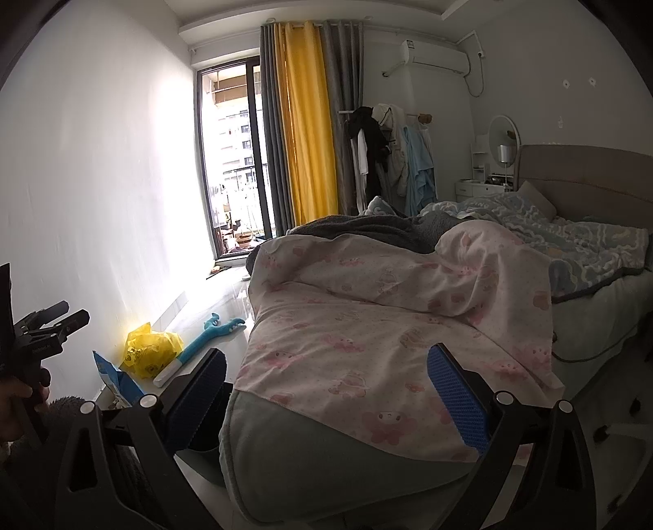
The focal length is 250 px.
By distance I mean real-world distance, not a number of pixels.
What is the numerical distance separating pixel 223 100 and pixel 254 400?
3764 mm

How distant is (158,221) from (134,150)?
1.784 feet

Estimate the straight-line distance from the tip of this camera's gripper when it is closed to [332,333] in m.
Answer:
0.329

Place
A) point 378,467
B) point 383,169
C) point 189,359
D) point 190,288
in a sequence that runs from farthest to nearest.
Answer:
point 383,169 > point 190,288 > point 189,359 > point 378,467

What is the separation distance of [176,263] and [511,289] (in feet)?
6.540

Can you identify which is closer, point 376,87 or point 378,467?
point 378,467

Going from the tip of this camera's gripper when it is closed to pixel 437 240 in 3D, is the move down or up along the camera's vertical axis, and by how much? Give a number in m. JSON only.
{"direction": "up", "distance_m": 0.116}

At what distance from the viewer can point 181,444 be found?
0.210 ft

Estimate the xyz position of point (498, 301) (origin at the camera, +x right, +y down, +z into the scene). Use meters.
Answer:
(0.278, 0.043, 0.333)

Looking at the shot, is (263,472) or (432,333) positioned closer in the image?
(263,472)

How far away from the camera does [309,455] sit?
0.827ft

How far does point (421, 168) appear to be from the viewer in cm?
197.1

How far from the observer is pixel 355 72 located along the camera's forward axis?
1.821 metres

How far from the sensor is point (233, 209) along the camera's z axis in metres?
3.230

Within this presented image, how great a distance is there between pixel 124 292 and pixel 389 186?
226.6cm

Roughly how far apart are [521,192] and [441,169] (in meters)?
1.143

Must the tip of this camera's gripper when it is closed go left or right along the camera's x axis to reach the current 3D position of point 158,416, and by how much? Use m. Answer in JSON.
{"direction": "left", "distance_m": 0.058}

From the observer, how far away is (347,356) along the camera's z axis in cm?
37.9

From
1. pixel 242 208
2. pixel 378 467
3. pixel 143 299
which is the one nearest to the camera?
pixel 378 467

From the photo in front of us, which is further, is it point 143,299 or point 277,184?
point 277,184

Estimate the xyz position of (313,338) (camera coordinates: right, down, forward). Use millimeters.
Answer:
(-21, 113, 439)

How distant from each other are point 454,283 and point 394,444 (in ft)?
1.046

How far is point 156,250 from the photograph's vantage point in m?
1.409

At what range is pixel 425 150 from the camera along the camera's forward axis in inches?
77.34

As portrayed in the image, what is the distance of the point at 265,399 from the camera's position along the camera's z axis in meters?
0.317

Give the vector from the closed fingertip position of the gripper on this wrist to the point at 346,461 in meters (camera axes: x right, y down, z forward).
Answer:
(0.024, 0.191, 0.114)

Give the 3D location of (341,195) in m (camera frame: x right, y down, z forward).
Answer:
(0.147, -0.723, 2.216)
